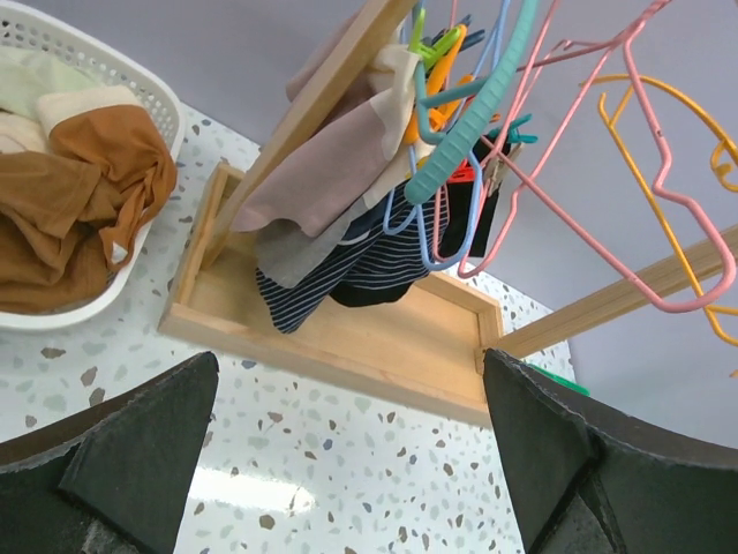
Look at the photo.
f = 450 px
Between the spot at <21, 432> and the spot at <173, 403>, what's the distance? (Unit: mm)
406 mm or so.
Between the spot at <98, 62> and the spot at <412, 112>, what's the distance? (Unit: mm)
456 mm or so.
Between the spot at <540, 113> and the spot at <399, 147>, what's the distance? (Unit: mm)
447 mm or so.
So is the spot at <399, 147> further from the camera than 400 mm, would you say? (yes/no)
no
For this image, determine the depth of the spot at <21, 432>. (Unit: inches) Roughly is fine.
About 16 in.
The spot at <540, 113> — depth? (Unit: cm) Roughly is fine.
I'd say 66 cm.
